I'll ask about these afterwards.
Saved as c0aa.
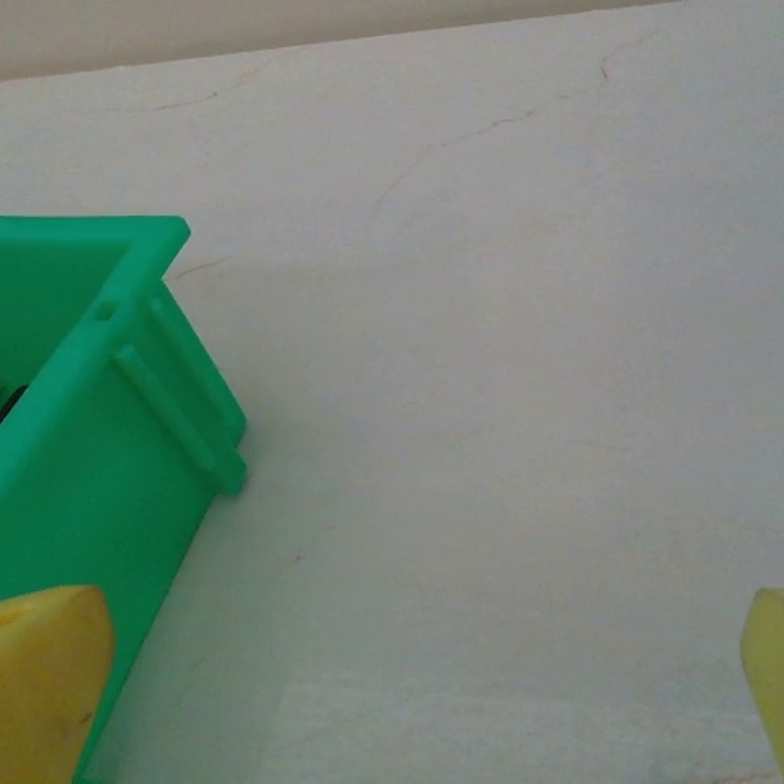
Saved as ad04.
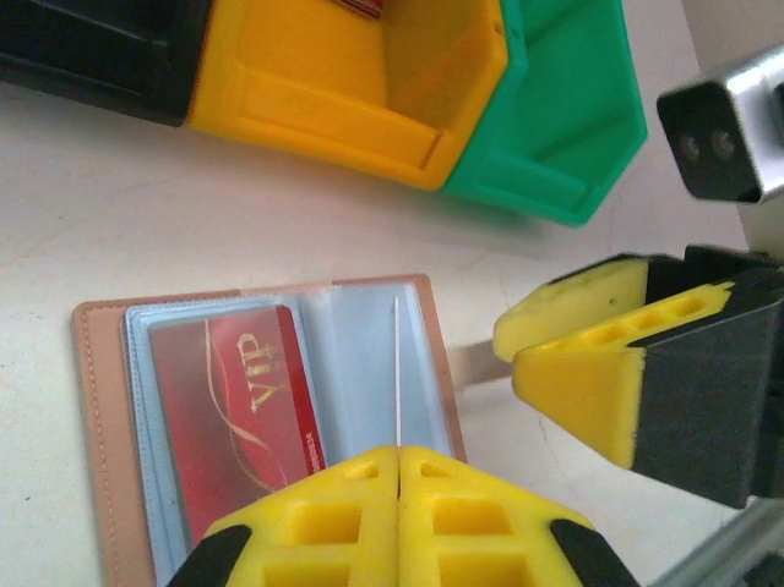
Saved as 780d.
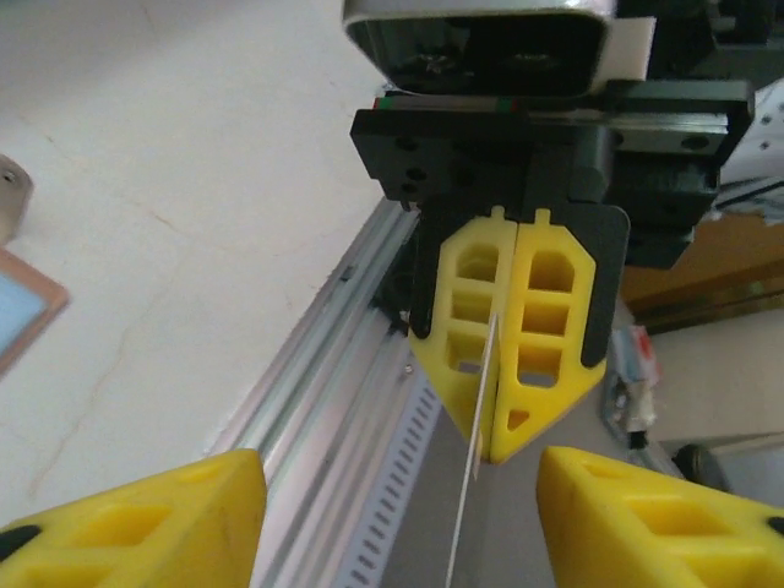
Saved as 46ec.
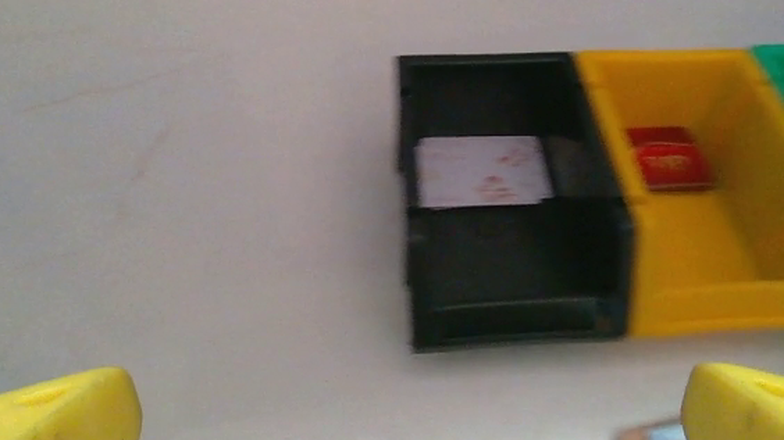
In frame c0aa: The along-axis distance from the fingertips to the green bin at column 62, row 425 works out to 4.4 cm.
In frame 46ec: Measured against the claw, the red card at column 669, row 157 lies right.
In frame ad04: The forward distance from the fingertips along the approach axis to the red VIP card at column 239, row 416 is 7.1 cm.
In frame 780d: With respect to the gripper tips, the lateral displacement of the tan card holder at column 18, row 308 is 19.1 cm to the left.
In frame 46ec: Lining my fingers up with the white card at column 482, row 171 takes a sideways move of 5.5 cm to the right.
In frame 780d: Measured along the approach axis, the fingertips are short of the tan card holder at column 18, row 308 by 14.3 cm.
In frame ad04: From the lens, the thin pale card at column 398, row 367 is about 22.4 cm away.
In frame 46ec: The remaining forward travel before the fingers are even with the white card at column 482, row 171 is 28.8 cm.
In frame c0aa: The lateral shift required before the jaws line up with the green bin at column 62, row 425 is 7.5 cm to the left.
